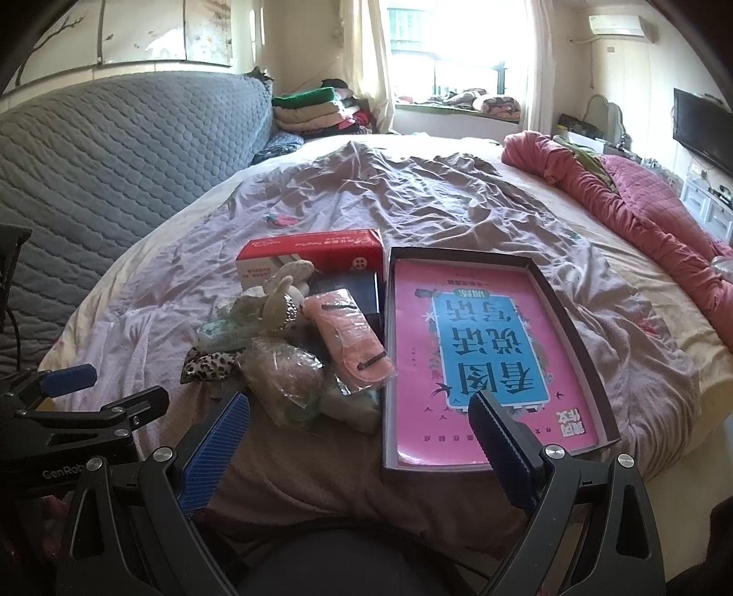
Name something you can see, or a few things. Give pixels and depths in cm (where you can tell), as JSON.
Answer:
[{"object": "cream plush toy", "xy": [280, 301], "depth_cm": 23.2}, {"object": "pink book", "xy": [477, 356], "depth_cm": 28.0}, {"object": "pink pouch", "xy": [347, 340], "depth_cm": 22.3}, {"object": "leopard-print scrunchie", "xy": [206, 365], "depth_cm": 20.9}, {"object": "open dark box", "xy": [573, 330], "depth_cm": 26.3}, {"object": "rolled pink blanket", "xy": [638, 219]}]

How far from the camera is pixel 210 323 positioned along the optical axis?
247 mm

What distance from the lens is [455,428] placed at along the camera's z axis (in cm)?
22.2

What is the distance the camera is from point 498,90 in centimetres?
242.5

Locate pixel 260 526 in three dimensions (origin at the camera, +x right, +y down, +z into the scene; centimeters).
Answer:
(-9.1, 19.2, 19.1)

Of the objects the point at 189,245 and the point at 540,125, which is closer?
the point at 189,245

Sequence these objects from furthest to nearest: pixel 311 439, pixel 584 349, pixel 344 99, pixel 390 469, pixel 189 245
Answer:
pixel 344 99 → pixel 189 245 → pixel 584 349 → pixel 311 439 → pixel 390 469

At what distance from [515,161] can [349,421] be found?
4.139 ft

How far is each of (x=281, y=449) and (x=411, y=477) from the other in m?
0.110

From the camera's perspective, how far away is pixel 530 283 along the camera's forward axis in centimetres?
36.9

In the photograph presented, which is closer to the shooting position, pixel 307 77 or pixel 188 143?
pixel 188 143

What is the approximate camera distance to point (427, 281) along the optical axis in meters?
0.375

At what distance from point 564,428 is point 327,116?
2.027 m

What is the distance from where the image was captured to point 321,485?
0.645 ft

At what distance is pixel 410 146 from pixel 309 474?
138.6 centimetres

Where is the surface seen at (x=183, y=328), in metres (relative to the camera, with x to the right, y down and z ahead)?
(-0.234, 0.020, 0.320)

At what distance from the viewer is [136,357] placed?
281 millimetres

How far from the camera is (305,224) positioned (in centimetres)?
55.8
